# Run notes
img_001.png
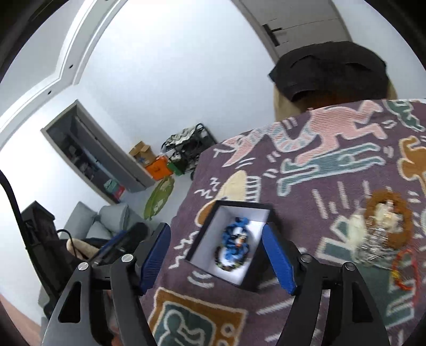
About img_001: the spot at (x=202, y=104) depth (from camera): 1654 millimetres
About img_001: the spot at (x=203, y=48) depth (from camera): 1171 millimetres
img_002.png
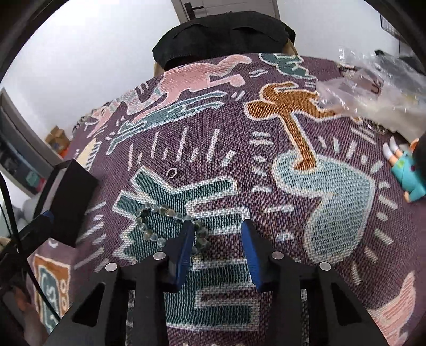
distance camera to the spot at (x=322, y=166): 135 millimetres
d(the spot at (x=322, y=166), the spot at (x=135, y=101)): 410 millimetres
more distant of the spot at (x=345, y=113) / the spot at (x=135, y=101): The spot at (x=135, y=101)
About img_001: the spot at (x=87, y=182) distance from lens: 1811 millimetres
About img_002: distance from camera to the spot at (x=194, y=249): 121 millimetres
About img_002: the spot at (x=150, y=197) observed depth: 166 millimetres
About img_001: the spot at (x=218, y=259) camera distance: 253 millimetres
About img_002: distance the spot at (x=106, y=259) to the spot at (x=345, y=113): 349 millimetres
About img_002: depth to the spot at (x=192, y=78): 301 millimetres
